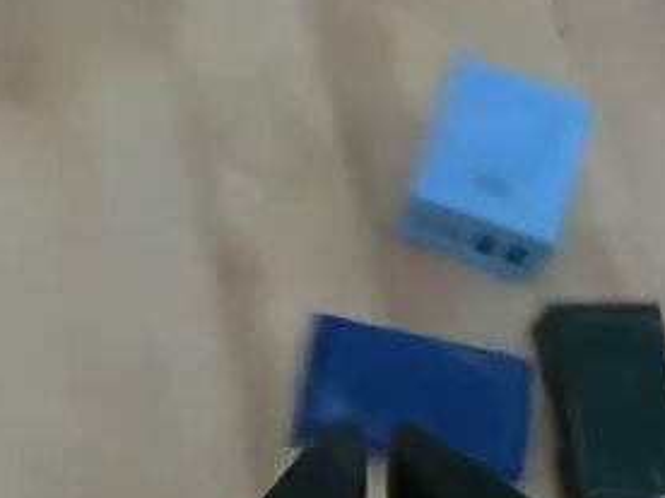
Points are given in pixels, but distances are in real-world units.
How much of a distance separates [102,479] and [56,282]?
0.199 feet

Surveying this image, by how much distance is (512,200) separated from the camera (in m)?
0.227

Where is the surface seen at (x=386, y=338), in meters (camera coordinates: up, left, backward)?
(-0.025, -0.015, -0.213)

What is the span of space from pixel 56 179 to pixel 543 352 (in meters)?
0.157

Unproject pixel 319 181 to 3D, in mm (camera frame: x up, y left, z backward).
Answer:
(21, 5, -255)

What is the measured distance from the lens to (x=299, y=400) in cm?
20.8

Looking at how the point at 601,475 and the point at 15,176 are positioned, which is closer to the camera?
the point at 601,475

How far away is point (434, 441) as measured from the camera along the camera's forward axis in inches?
3.85

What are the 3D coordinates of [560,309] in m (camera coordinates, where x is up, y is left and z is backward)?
(-0.018, -0.065, -0.226)

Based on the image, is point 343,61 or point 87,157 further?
point 343,61

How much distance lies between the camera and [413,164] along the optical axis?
26.4cm

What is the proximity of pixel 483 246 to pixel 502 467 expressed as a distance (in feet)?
0.216

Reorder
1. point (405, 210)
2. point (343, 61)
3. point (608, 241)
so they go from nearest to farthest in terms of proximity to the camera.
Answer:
point (405, 210)
point (608, 241)
point (343, 61)

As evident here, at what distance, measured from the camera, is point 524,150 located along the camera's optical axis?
0.773ft

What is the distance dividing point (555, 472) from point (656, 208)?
0.103 metres

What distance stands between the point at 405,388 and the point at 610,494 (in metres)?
0.060

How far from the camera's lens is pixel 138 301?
22.7 cm

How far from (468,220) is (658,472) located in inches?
3.34

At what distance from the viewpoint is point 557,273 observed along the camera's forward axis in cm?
25.1

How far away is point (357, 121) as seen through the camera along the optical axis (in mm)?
269

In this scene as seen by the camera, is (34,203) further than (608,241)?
No

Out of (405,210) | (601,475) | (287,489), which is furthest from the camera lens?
(405,210)

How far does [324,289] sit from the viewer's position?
237 millimetres
